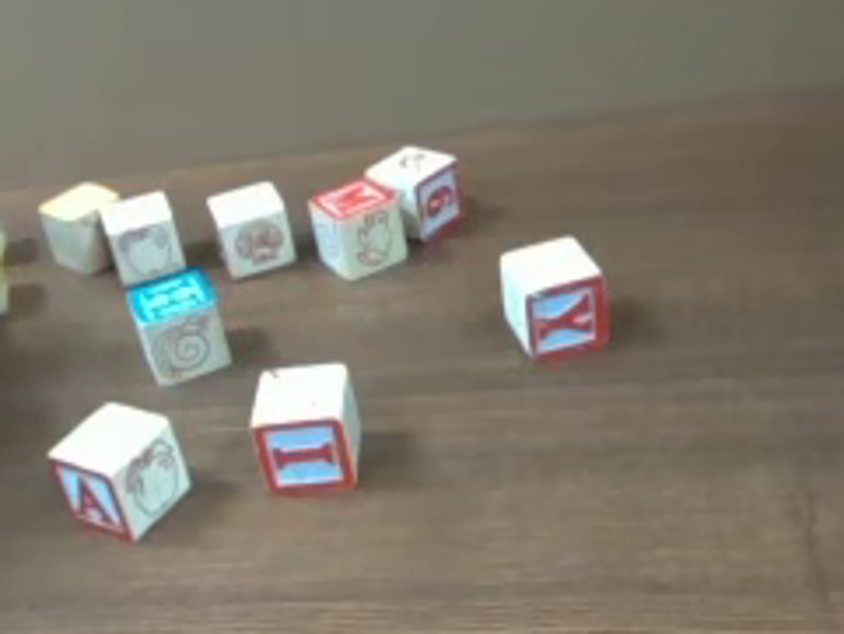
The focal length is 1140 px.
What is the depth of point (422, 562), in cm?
33.7
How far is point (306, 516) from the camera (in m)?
0.363
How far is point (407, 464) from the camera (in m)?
0.376
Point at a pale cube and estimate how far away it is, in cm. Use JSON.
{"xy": [71, 211], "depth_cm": 52.7}
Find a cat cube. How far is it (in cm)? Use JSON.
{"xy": [555, 281], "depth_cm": 40.0}
